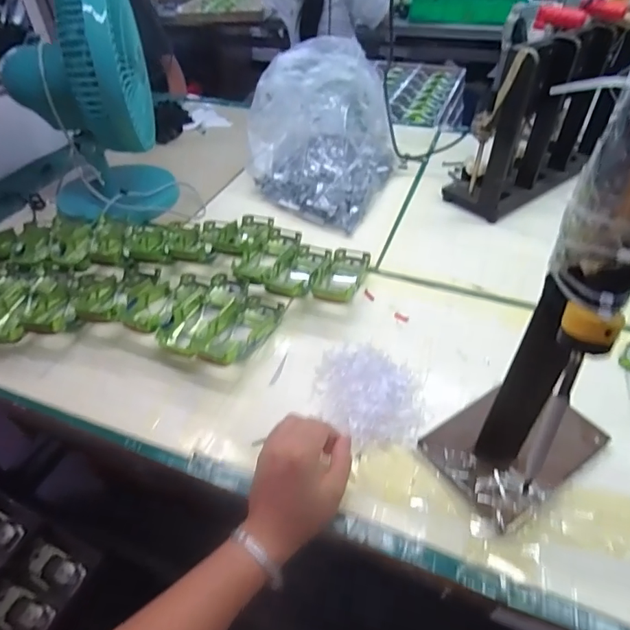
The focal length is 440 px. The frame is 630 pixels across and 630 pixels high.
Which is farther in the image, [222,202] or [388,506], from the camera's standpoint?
[222,202]

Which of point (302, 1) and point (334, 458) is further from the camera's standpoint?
point (302, 1)

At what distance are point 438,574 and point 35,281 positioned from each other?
1.885 ft

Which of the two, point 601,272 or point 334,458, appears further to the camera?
point 334,458

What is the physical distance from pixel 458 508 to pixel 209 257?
0.440 m

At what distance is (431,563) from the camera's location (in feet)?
1.129

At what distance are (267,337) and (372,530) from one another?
0.798 ft

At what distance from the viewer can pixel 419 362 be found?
48.8 cm

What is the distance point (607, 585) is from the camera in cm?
33.0

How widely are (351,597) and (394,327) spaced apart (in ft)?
1.377

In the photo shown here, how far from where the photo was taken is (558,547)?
1.143 feet

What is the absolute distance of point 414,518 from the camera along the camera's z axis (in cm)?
36.7

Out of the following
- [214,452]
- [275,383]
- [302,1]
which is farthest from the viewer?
[302,1]

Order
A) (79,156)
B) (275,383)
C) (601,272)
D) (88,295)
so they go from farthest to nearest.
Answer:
1. (79,156)
2. (88,295)
3. (275,383)
4. (601,272)

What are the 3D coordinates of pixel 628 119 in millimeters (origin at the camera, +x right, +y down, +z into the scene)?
(142, -88, 196)

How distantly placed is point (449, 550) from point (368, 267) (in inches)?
14.23

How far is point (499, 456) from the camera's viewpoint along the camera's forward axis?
1.250 feet

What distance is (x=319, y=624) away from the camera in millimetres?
631

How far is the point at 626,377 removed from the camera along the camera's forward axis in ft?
1.523

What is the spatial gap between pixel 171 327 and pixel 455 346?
0.332 meters

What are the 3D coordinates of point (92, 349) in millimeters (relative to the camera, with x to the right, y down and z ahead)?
(-259, 40, 506)

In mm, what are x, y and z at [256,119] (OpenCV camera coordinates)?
(-99, -330, 732)

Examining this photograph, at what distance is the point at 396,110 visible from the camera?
120.3 centimetres
